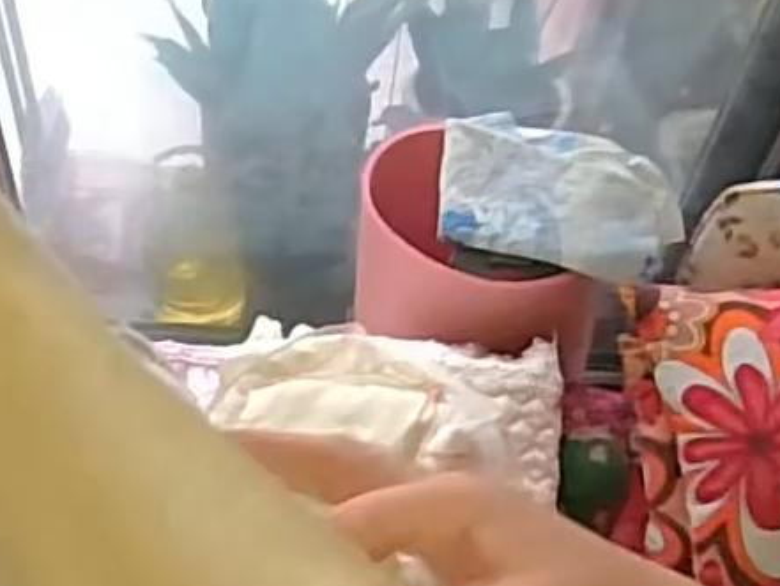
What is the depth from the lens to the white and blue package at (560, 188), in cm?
120.2
